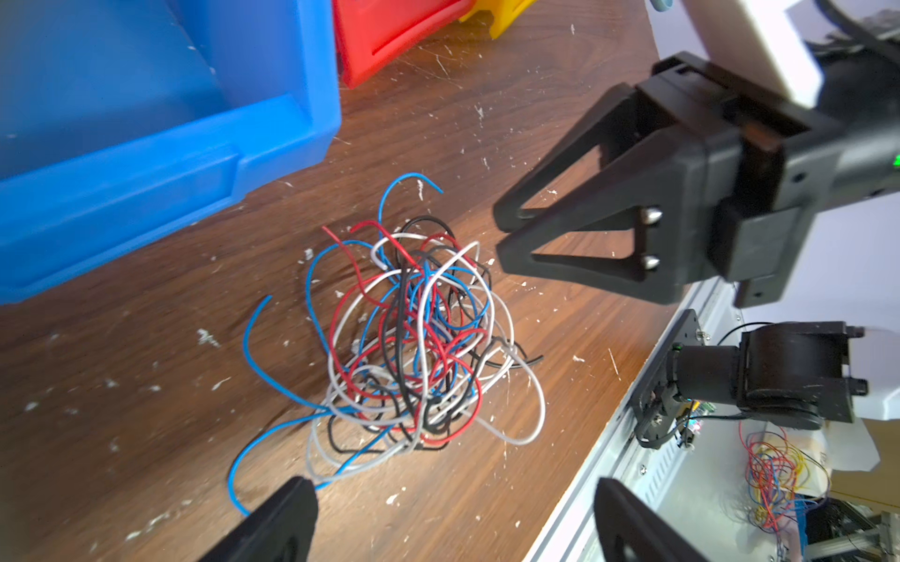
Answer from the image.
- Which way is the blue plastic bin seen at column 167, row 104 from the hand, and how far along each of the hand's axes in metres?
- It needs 0.124 m left, 0.100 m up and 0.098 m forward.
